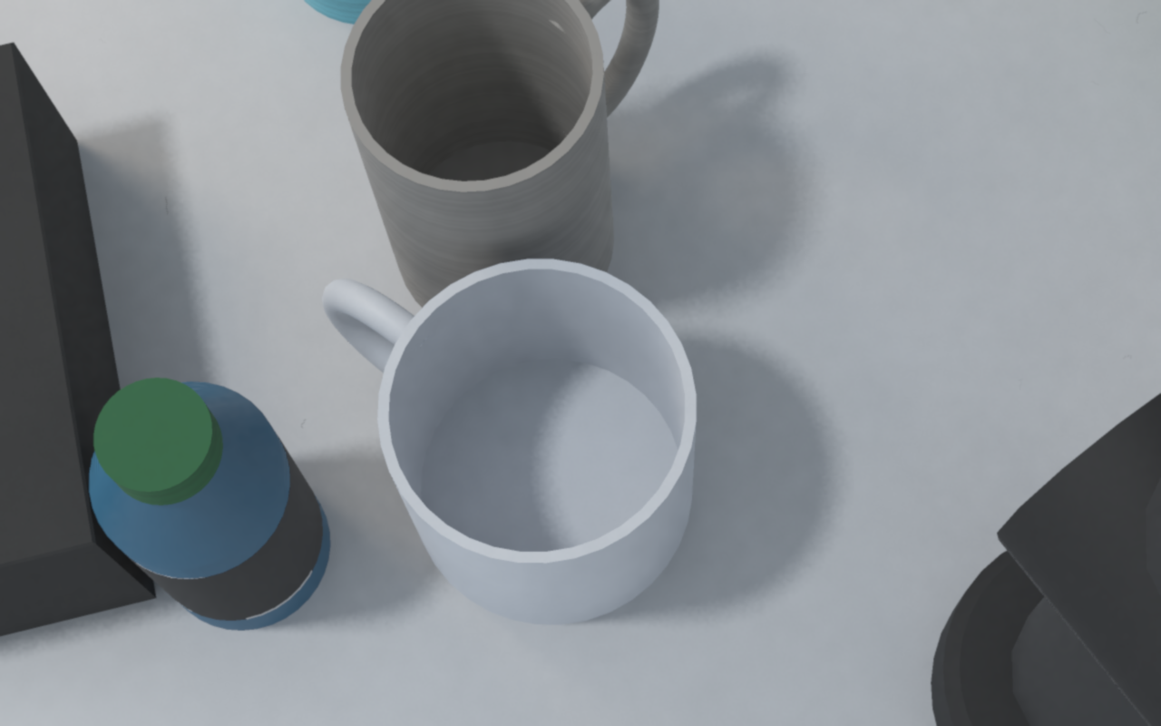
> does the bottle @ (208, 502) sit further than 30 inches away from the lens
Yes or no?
No.
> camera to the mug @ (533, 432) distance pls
24.0 inches.
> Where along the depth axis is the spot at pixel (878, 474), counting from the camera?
23.8 inches.
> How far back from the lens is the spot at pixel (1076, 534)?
16.4 inches.
